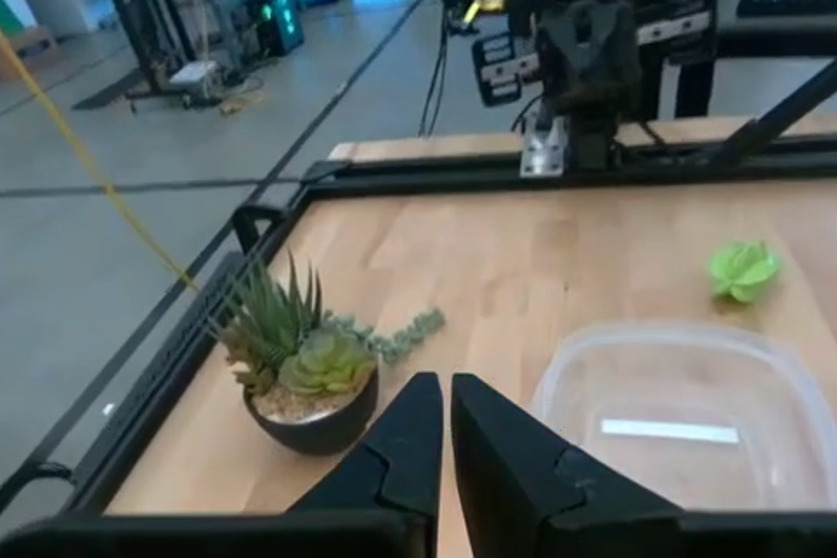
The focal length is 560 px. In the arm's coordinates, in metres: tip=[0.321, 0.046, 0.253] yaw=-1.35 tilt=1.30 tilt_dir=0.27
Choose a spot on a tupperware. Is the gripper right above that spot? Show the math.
Tupperware: at (688, 411)
Where the gripper would land: below the picture
Offset right in the picture ~ 0.159 m
Offset up in the picture ~ 0.204 m
Picture right, in the arm's axes = (cos(yaw), sin(yaw)) = (cos(-1.35), sin(-1.35)) = (0.219, -0.976)
Picture up, in the arm's axes = (-sin(yaw), cos(yaw)) = (0.976, 0.219)
Move = offset right * picture right + offset up * picture up = 0.159 * (0.219, -0.976) + 0.204 * (0.976, 0.219) = (0.234, -0.111) m
Goal = tip + move = (0.321, 0.046) + (0.234, -0.111) = (0.555, -0.065) m
Distance to move = sqrt(0.234**2 + (-0.111)**2) = 0.259 m
Lined up (within 0.02 m)? 0.259 >= 0.02, so no
